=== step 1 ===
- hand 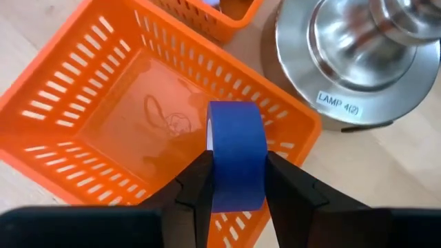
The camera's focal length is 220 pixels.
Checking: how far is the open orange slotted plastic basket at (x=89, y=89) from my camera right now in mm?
Looks like 157 mm.

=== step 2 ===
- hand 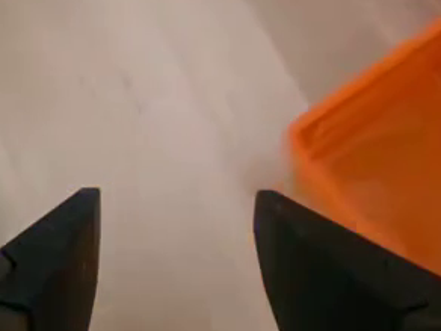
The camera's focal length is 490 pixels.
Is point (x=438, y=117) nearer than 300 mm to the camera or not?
Yes

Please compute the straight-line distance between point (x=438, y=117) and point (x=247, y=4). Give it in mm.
105 mm

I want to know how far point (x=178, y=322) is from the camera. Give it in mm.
216 mm.

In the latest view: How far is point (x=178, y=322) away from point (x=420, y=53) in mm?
Around 146 mm, point to point.

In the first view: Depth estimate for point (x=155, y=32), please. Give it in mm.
I'd estimate 149 mm.

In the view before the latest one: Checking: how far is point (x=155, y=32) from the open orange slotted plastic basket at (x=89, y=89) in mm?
The distance is about 62 mm.

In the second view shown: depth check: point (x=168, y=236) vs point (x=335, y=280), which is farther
I'd go with point (x=168, y=236).

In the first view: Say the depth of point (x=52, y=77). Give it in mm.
Approximately 126 mm.

